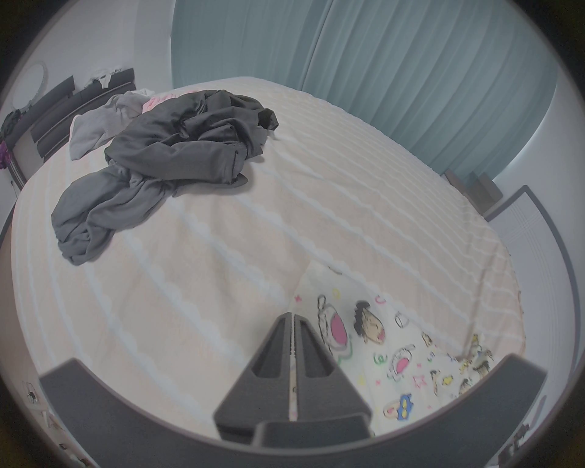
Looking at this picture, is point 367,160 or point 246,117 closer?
point 246,117

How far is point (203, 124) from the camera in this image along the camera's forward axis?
0.665 ft

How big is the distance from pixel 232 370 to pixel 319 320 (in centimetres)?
10.0

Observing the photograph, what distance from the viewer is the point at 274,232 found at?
210 mm

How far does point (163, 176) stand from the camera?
0.16 meters

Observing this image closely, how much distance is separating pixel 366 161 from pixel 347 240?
0.33 meters

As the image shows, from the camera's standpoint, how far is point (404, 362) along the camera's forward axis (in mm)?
148

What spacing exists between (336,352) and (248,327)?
0.09 metres

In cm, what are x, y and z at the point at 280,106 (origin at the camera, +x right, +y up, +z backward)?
(-4.5, 49.3, -50.5)

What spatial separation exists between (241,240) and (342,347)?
16.8cm

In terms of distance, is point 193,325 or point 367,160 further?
point 367,160

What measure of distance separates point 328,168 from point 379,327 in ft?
1.03

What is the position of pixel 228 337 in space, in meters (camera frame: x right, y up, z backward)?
(-0.063, -0.102, -0.133)

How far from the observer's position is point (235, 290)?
0.16 meters

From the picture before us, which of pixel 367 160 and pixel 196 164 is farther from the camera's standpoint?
pixel 367 160

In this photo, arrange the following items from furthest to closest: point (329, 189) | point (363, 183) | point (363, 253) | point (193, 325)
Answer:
point (363, 183) → point (329, 189) → point (363, 253) → point (193, 325)

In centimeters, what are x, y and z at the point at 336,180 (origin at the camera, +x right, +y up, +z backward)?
(9.4, 11.2, -31.5)

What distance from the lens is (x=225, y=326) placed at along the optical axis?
137 mm

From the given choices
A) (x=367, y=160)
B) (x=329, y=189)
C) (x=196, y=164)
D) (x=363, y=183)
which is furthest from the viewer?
(x=367, y=160)

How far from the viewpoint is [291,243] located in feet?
0.68

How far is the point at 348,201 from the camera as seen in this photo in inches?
11.35

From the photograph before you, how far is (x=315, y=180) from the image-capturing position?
295 mm

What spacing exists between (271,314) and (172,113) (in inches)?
12.28
